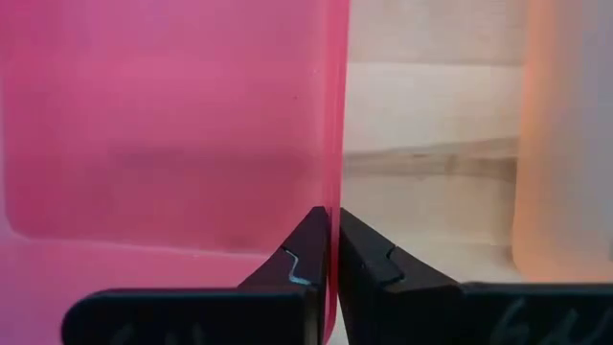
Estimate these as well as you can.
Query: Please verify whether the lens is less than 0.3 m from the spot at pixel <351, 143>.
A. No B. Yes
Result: B.
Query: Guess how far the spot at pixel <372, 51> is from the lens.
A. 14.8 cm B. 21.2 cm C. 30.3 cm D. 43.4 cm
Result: A.
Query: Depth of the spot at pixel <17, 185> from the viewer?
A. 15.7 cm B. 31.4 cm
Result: A.
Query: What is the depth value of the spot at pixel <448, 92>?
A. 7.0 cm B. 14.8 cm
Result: B.
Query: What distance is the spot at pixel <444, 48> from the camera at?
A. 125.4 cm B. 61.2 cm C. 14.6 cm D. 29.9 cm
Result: C.
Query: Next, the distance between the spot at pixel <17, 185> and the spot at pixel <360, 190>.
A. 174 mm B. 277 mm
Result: A.
